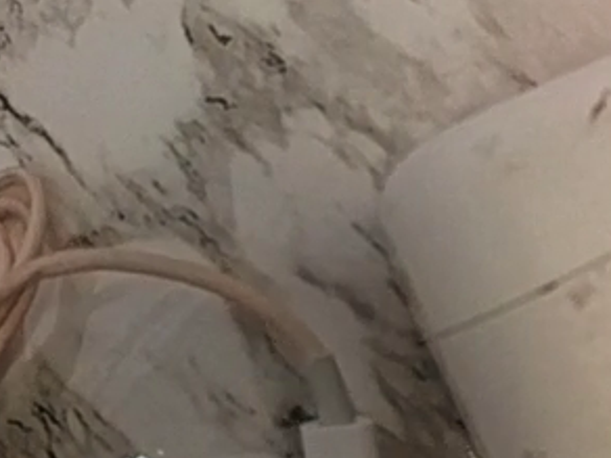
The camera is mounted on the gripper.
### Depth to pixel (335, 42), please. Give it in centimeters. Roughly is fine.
approximately 11 centimeters

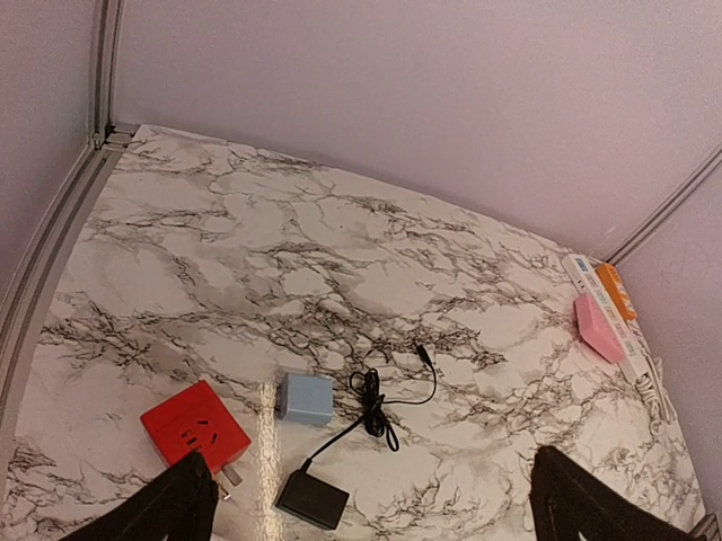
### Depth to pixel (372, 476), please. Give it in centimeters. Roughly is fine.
approximately 32 centimeters

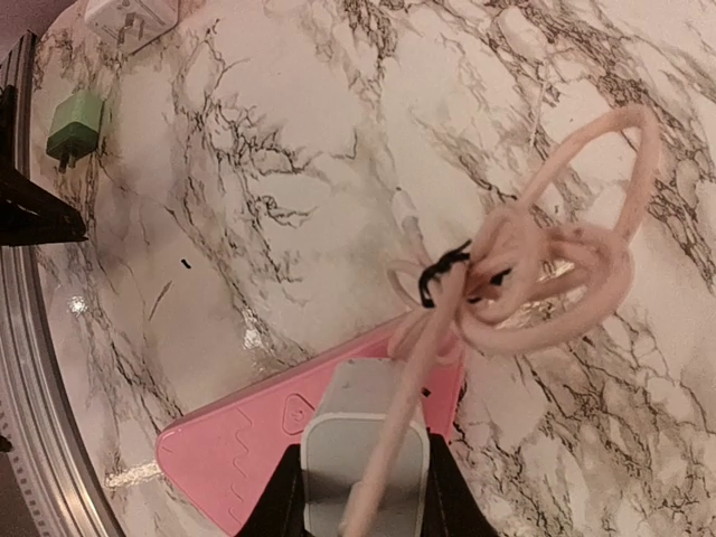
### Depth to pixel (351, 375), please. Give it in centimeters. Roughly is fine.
approximately 10 centimeters

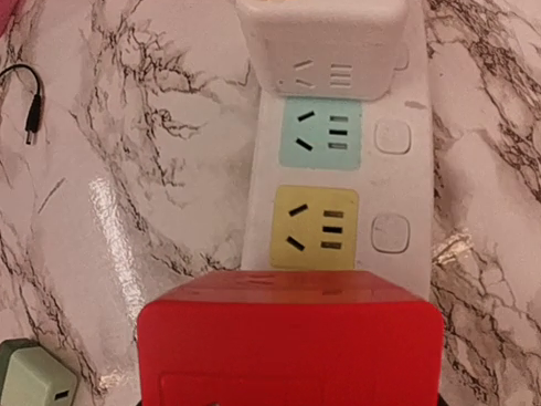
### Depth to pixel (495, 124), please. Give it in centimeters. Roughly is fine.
approximately 18 centimeters

